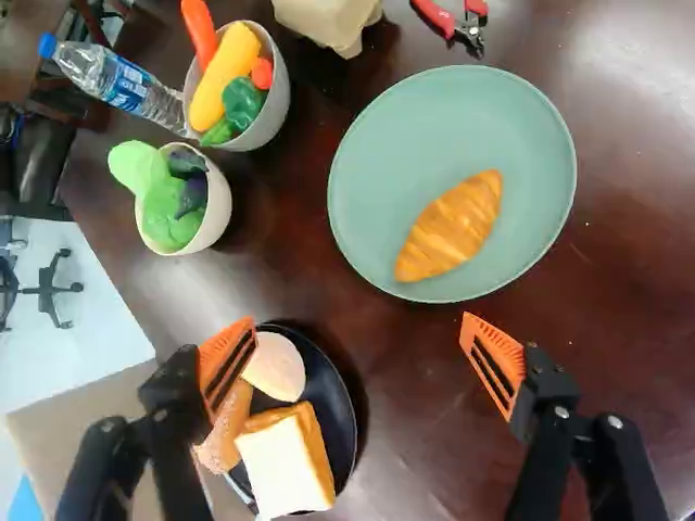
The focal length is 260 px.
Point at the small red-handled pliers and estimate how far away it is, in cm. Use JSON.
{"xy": [434, 16], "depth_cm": 29.3}
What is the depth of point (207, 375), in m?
0.12
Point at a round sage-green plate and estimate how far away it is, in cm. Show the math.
Position in the image: (370, 164)
Edge pixels: (382, 92), (519, 274)
Size in pixels = sqrt((519 - 382)^2 + (274 - 92)^2) = 228 px
Real size: about 25.6 cm
Distance = focal length * real size / size in pixels = 260 * 25.6 / 228 = 29.2 cm
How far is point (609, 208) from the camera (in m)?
0.24
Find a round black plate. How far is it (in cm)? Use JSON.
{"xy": [331, 379], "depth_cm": 33.1}
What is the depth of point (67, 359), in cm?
200.2
